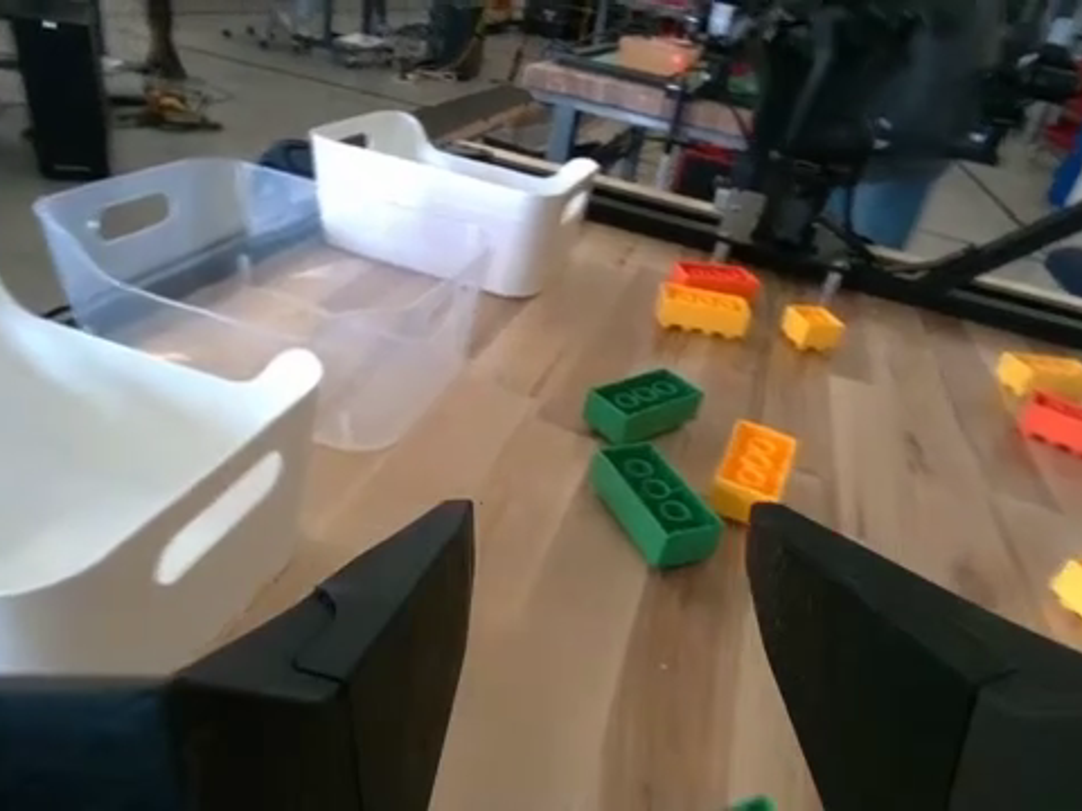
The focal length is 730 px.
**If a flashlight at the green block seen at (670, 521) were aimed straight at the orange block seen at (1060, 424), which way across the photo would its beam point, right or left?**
right

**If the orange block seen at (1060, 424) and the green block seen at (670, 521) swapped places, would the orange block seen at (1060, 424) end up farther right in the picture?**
no

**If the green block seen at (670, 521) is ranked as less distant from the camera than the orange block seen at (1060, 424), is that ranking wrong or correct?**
correct

